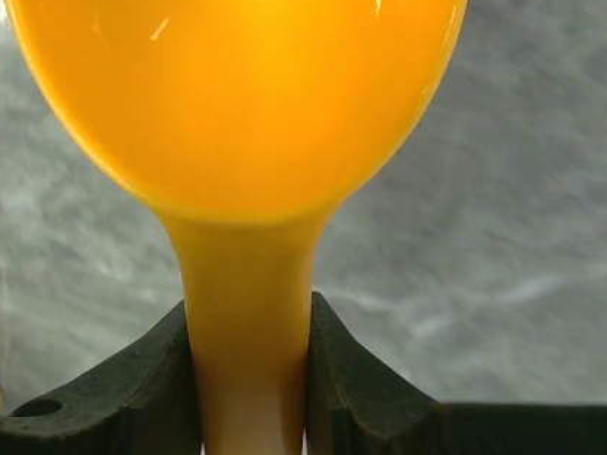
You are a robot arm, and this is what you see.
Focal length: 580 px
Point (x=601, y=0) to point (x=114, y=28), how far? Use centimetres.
approximately 16.3 centimetres
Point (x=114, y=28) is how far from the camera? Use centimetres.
approximately 7.4 centimetres
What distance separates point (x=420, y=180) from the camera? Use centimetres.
approximately 20.8 centimetres
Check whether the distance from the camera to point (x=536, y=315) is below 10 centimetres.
no
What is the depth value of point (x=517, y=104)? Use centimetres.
approximately 19.6 centimetres
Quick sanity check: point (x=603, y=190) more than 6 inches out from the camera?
yes
